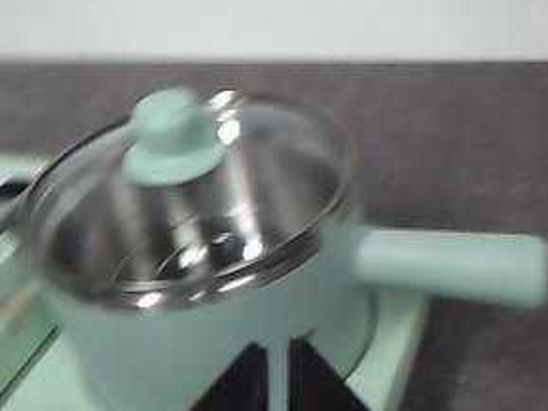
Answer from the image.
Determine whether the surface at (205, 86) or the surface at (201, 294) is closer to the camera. surface at (201, 294)
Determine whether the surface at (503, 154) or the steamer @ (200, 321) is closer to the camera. steamer @ (200, 321)
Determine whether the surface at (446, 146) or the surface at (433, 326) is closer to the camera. surface at (433, 326)
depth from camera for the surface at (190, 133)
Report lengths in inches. 14.8
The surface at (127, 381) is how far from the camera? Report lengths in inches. 14.8
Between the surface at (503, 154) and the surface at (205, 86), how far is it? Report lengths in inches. 12.1
